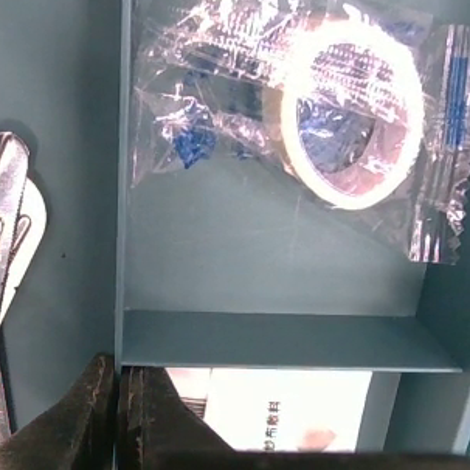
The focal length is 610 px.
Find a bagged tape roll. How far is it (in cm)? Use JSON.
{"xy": [345, 117], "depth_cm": 11.3}
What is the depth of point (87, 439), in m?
0.088
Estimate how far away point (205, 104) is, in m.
0.114
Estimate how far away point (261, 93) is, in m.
0.111
